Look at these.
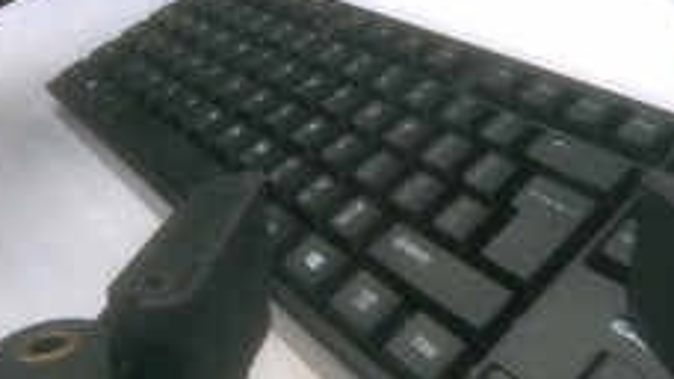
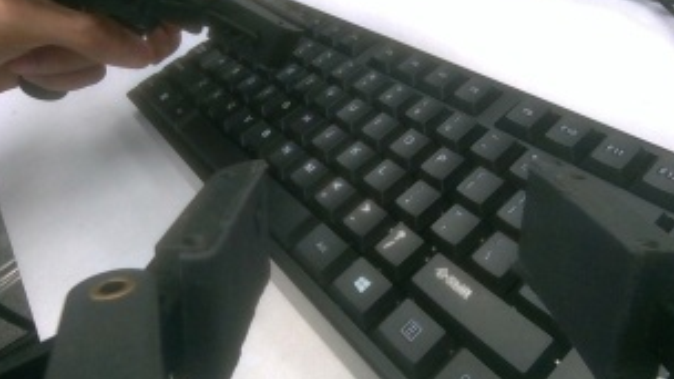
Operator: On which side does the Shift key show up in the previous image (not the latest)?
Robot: right
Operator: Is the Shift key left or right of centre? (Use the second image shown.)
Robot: right
